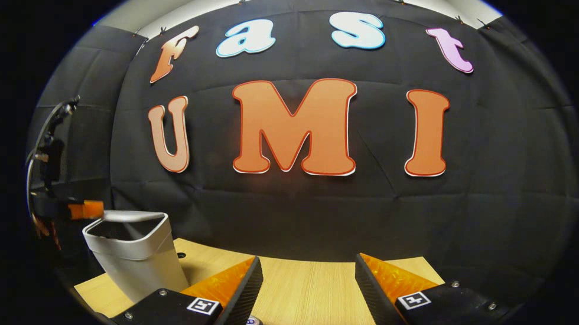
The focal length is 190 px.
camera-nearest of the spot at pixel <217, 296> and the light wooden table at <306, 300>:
The spot at pixel <217, 296>
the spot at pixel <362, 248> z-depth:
22.5 inches
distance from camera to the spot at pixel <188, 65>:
24.7 inches
